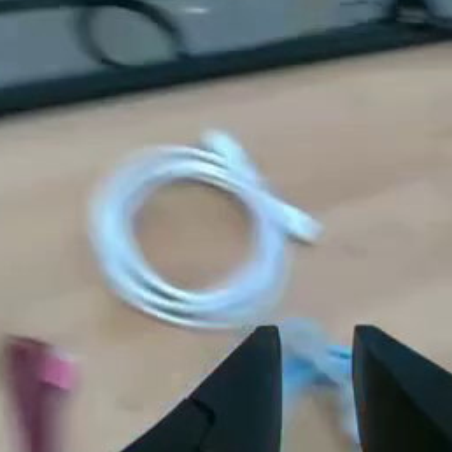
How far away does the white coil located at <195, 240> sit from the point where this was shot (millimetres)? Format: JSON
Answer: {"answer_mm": 439}
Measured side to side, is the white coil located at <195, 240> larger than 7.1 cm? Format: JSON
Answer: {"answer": true}
